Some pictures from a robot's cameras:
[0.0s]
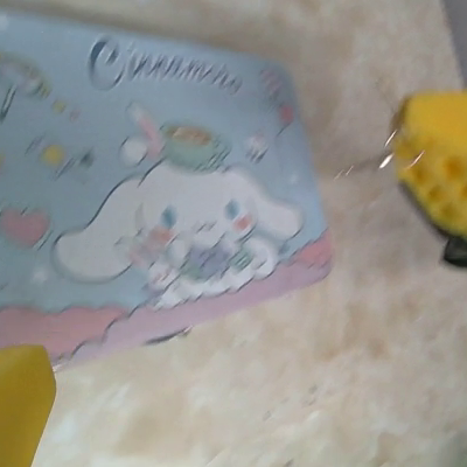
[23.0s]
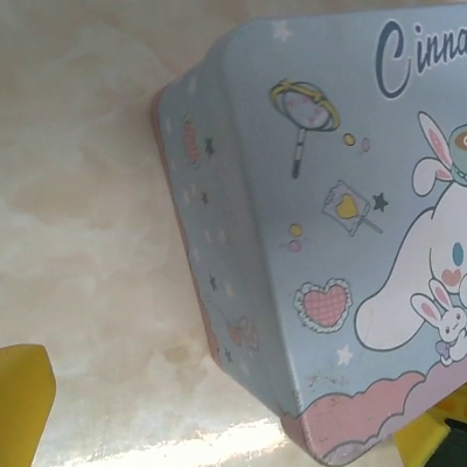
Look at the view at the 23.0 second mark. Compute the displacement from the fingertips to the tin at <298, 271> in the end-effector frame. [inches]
right by 0.2 inches, up by 0.0 inches, forward by 1.4 inches
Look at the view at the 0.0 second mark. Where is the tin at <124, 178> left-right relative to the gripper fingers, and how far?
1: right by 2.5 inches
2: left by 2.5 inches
2
